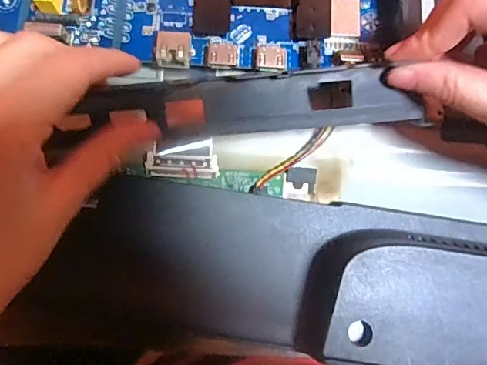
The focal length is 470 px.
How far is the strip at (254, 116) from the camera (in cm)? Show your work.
Endpoints: (45, 143), (420, 102)
Actual size ≈ 16.7 cm
Size in pixels = √((420 − 45)² + (143 − 102)²) = 377 px
Distance = focal length × actual size ÷ size in pixels = 470 × 16.7 ÷ 377 = 20.8 cm
